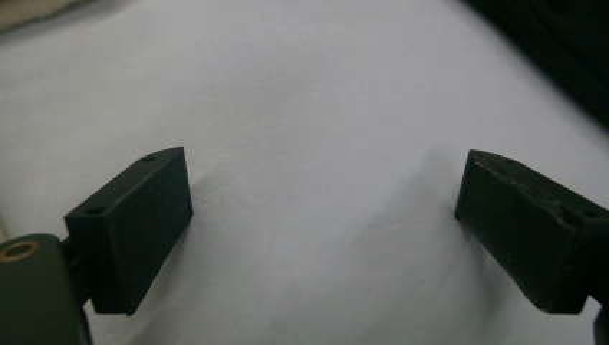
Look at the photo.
Pixel (81, 147) is how far from pixel (524, 275)? Use inches. Roughly is fine. Return JSON.
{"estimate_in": 5}
Pixel (32, 230) is how far from pixel (535, 62)? Use inches. Roughly is fine. Return JSON.
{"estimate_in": 8}
Pixel (254, 145) is how far from pixel (32, 183)? Use inches. Roughly is fine. Return JSON.
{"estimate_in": 3}
Which is the far one, pixel (535, 62) or pixel (32, 230)? Return JSON.
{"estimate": "pixel (535, 62)"}
Tell me the distance from the viewpoint to pixel (32, 183). Use inches. Roughly is fine. Return JSON.
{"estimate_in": 4}
